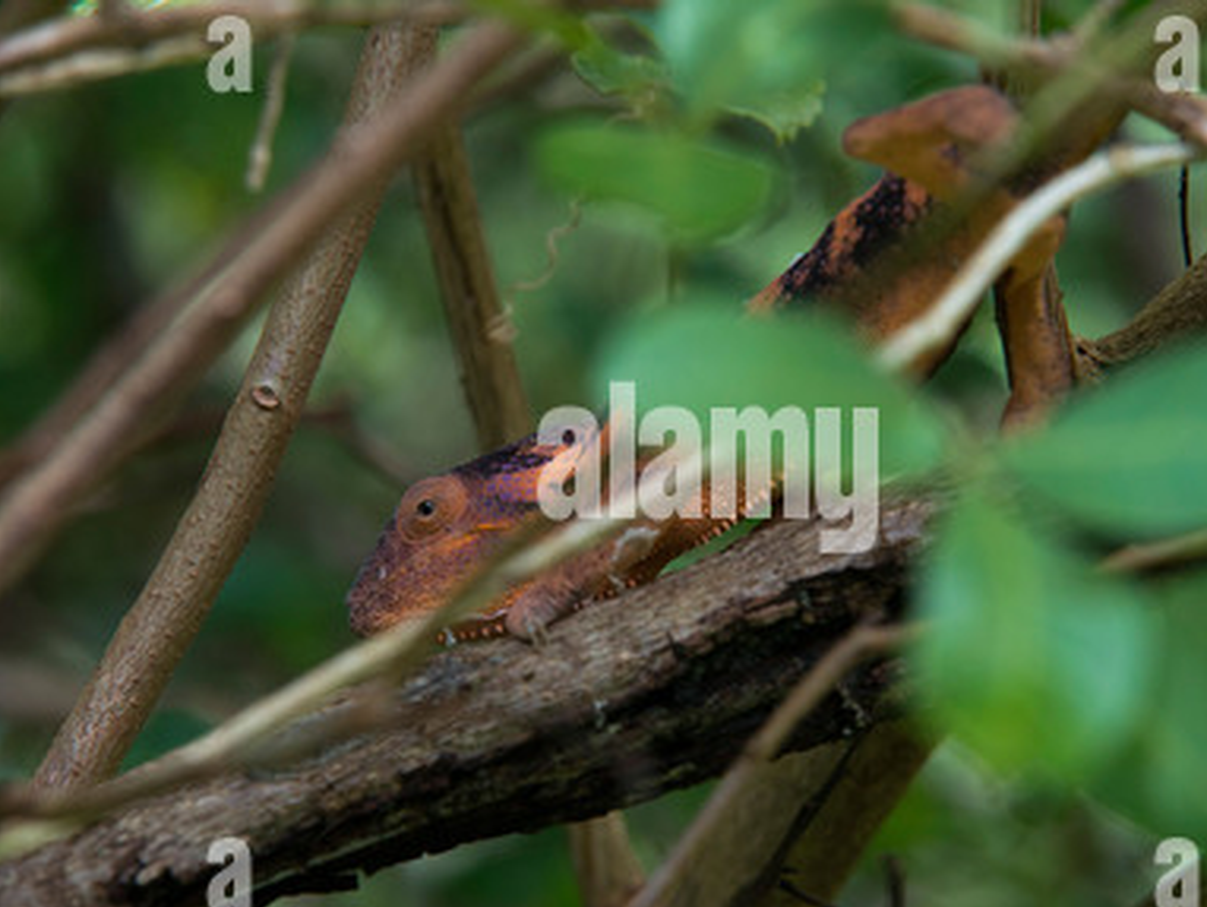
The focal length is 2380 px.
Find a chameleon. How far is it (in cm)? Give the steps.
Pixel: (835, 276)
Endpoints: (355, 630), (1018, 188)
Span in pixels = √((1018 − 355)² + (630 − 188)²) = 797 px
Real span ≈ 17.0 cm
Depth = focal length × real span / span in pixels = 2380 × 17.0 / 797 = 50.8 cm
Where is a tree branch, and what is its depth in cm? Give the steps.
Pixel: (232, 462)
Endpoints: (80, 785), (428, 33)
Span in pixels = √((428 − 80)² + (785 − 33)²) = 829 px
Real span ≈ 16.4 cm
Depth = focal length × real span / span in pixels = 2380 × 16.4 / 829 = 47.1 cm
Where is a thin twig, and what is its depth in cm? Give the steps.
Pixel: (469, 292)
Endpoints: (437, 134), (503, 444)
Span in pixels = √((503 − 437)² + (444 − 134)²) = 317 px
Real span ≈ 7.8 cm
Depth = focal length × real span / span in pixels = 2380 × 7.8 / 317 = 58.6 cm
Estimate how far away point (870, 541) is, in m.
0.44
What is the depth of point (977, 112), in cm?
47.1
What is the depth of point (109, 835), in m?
0.43
